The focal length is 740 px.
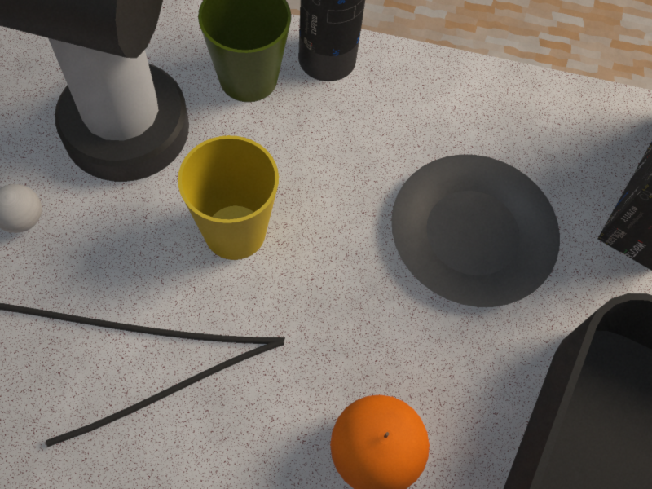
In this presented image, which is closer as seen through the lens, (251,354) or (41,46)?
(251,354)

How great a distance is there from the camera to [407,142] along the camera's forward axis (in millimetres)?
727

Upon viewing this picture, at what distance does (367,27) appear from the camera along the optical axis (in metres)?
1.609

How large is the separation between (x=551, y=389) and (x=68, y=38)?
45.4cm

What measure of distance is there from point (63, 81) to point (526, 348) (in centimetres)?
51.0

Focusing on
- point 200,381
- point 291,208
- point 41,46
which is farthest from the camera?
point 41,46

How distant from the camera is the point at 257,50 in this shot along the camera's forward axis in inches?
25.60

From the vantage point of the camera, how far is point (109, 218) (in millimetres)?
673

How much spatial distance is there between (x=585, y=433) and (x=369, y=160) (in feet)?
1.020

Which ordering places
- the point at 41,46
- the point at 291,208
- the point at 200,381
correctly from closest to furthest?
the point at 200,381
the point at 291,208
the point at 41,46

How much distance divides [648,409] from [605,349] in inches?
2.33

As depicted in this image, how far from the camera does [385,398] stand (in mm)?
563

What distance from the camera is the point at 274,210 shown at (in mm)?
686

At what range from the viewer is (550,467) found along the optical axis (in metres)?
0.600

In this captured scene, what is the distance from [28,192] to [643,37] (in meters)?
1.449

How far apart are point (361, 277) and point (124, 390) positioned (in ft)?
0.735

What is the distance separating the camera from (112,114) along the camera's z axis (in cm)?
63.1

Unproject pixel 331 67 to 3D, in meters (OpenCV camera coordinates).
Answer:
(0.005, -0.175, 0.731)

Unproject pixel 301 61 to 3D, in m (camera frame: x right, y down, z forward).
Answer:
(-0.025, -0.185, 0.749)

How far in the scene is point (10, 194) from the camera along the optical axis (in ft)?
2.068

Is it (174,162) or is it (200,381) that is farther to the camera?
(174,162)

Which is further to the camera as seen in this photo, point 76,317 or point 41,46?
point 41,46

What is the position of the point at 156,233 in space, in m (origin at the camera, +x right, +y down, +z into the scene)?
(-0.153, -0.010, 0.670)
